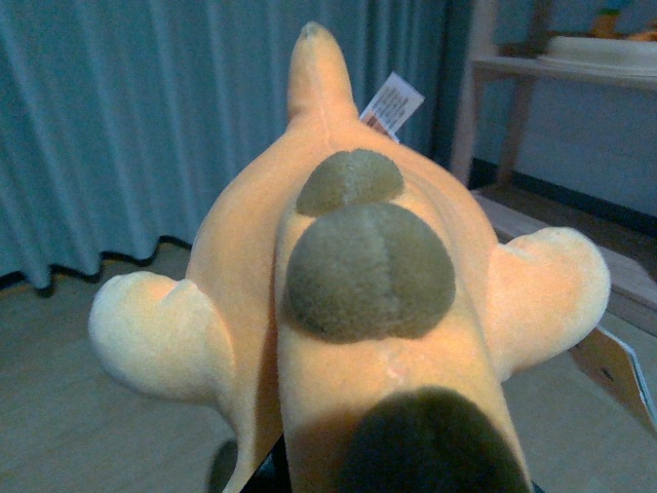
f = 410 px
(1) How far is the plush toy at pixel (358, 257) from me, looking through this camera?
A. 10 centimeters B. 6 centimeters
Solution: B.
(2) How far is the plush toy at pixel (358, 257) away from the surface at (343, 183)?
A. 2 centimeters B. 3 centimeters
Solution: A.
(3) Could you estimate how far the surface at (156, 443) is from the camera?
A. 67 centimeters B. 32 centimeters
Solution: A.
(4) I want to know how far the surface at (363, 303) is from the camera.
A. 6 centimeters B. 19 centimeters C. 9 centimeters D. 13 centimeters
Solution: A.
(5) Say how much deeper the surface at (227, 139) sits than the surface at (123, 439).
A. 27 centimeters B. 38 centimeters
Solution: B.
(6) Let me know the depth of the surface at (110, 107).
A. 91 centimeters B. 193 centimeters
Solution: A.
